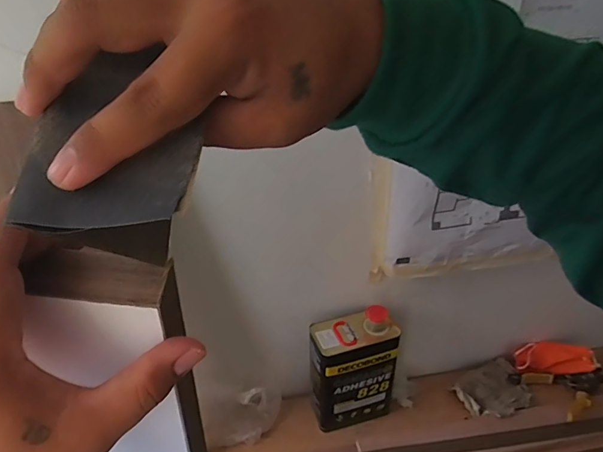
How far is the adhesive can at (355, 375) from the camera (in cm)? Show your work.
Edges: (355, 313), (355, 424)
Physical size: about 23.2 cm
Size in the image = 424 - 313 = 111 px
Focal length: about 430 px
Depth = focal length * physical size / size in the image = 430 * 23.2 / 111 = 89.9 cm
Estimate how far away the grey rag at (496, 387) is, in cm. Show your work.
Edges: (463, 404), (518, 377)
Physical size: about 13.9 cm
Size in the image = sqrt((518 - 463)^2 + (404 - 377)^2) = 61 px
Depth = focal length * physical size / size in the image = 430 * 13.9 / 61 = 98.0 cm
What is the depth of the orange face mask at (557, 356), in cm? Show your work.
Edges: (513, 356), (597, 360)
Physical size: about 19.3 cm
Size in the image = sqrt((597 - 513)^2 + (360 - 356)^2) = 84 px
Depth = focal length * physical size / size in the image = 430 * 19.3 / 84 = 98.8 cm
